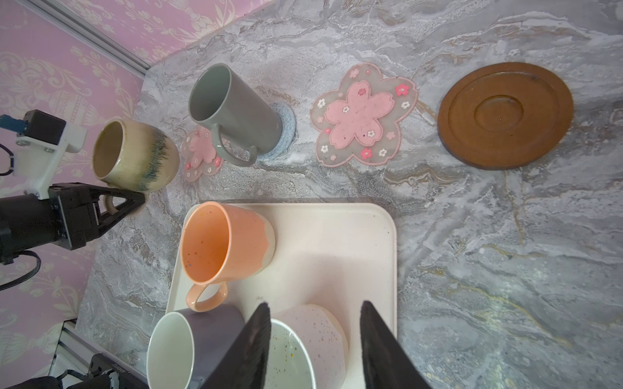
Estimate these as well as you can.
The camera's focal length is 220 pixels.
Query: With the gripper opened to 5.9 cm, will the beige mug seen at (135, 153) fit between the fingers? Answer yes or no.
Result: no
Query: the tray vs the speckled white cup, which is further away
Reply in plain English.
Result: The tray sits farther back.
